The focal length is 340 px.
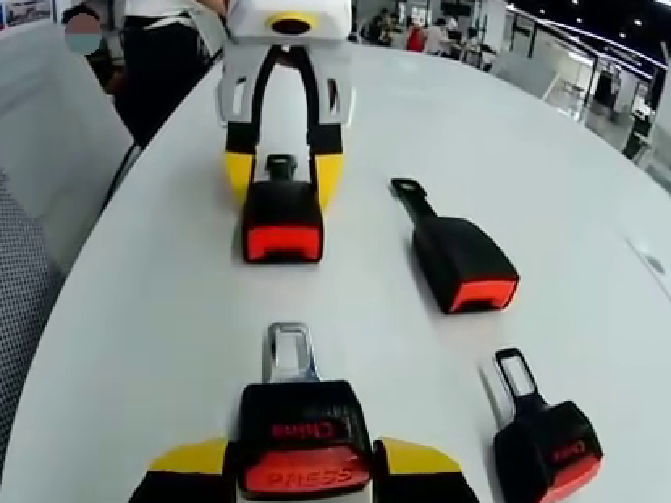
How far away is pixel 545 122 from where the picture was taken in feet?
2.432

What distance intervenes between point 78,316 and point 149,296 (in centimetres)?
5.2

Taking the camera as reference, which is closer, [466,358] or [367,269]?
[466,358]

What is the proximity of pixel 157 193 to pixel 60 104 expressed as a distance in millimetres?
151

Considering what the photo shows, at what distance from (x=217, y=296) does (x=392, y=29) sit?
5.870 metres

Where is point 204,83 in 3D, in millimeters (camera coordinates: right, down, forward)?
(-274, -384, 661)

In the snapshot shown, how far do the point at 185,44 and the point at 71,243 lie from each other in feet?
3.551

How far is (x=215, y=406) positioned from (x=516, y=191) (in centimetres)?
38.5

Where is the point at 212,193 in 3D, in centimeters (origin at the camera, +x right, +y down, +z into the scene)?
(-10.7, -5.4, 29.0)

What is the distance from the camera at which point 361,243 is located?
252 mm

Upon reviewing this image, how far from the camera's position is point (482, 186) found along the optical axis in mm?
361

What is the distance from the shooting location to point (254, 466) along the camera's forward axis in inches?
3.96

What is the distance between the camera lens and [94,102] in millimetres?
285

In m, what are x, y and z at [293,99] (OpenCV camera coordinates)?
(-0.064, -0.263, 0.547)

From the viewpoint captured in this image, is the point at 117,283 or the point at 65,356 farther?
the point at 117,283

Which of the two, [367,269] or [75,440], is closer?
[75,440]

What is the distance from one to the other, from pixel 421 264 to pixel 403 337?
0.062m

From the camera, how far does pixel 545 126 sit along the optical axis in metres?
0.692

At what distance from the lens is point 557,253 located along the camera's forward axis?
0.284m

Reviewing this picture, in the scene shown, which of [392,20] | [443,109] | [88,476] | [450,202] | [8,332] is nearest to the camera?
[88,476]

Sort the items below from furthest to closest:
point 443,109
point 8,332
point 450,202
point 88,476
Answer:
point 443,109
point 450,202
point 8,332
point 88,476

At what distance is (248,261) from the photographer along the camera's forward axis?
217mm

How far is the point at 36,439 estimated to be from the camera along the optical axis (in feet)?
0.344
